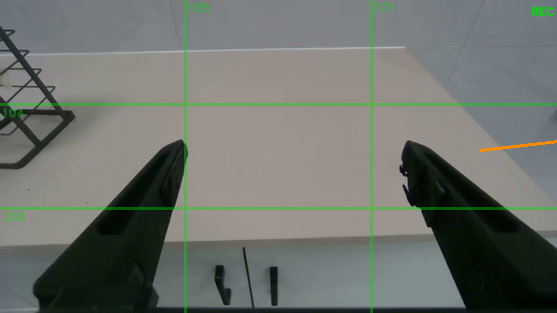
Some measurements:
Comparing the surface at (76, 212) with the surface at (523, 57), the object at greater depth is the surface at (523, 57).
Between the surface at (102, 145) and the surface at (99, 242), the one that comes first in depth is the surface at (99, 242).
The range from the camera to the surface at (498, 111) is 99 centimeters.
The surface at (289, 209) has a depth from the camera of 36 centimeters.
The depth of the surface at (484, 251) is 7 centimeters.
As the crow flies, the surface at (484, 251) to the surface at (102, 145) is 49 centimeters.
